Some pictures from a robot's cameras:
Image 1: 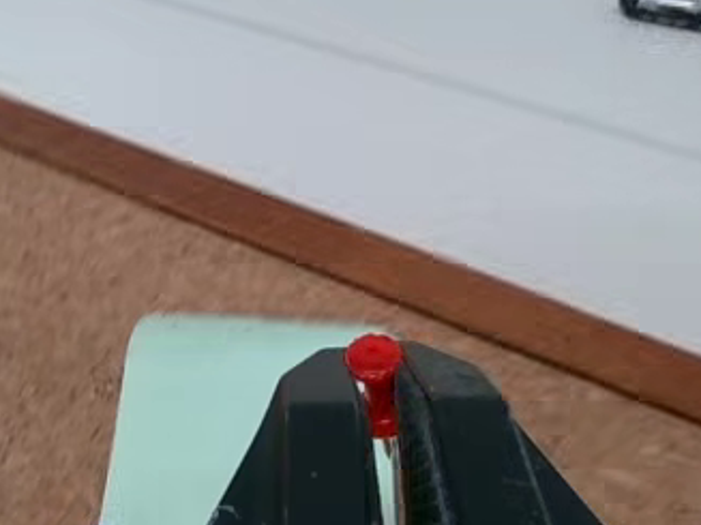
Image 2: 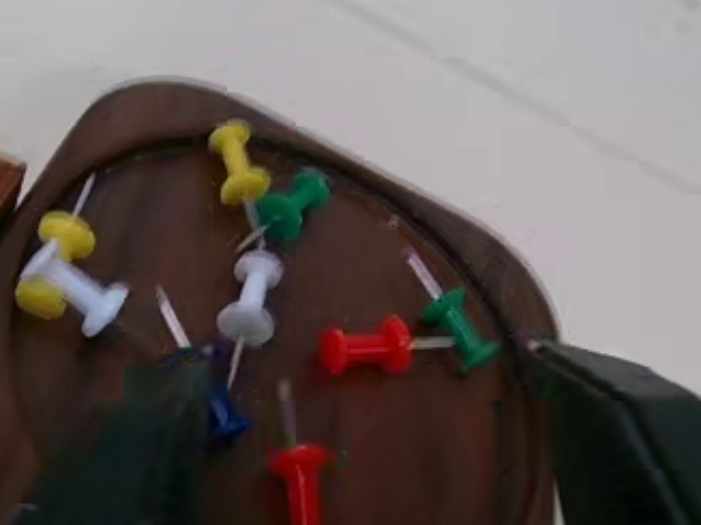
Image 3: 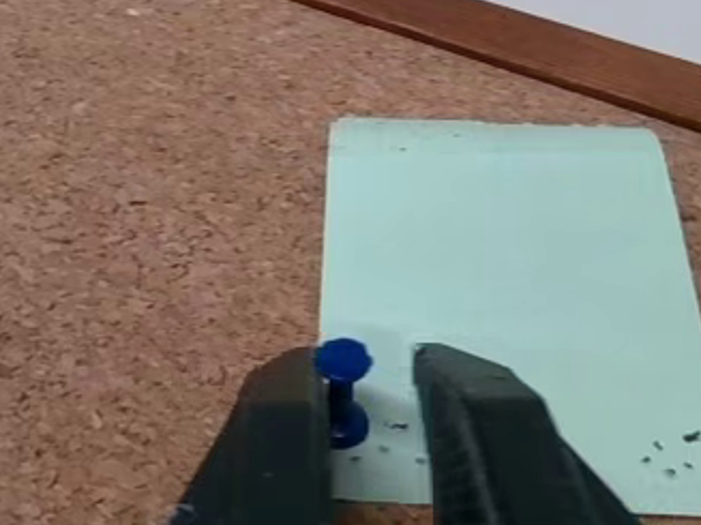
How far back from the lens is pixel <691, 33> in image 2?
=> 32 cm
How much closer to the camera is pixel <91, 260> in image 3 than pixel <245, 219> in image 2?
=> 4 cm
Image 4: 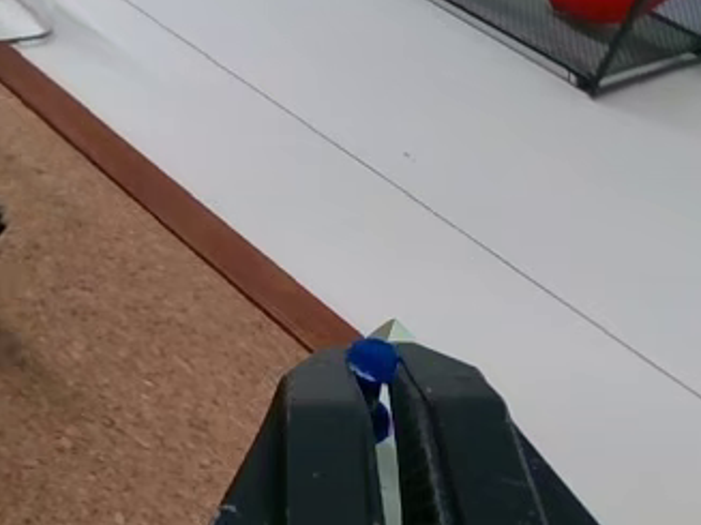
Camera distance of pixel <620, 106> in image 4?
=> 48 cm
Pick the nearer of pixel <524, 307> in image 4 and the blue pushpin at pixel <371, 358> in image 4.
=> The blue pushpin at pixel <371, 358> in image 4
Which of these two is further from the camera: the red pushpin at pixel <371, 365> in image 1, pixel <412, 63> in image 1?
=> Pixel <412, 63> in image 1
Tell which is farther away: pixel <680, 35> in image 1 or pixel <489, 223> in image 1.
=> Pixel <680, 35> in image 1
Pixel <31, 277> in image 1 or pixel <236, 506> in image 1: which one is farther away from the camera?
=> Pixel <31, 277> in image 1
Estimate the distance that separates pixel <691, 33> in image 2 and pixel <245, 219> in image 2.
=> 23 cm
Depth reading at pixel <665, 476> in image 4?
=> 26 cm
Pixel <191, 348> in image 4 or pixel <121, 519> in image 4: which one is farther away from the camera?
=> Pixel <191, 348> in image 4
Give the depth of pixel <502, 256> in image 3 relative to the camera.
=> 12 cm
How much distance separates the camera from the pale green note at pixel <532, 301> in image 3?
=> 12 cm
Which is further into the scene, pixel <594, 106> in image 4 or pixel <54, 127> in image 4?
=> Pixel <594, 106> in image 4
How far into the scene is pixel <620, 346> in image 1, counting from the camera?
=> 18 cm
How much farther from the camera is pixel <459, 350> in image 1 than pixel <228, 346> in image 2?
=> 4 cm
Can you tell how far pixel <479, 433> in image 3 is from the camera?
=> 8 cm
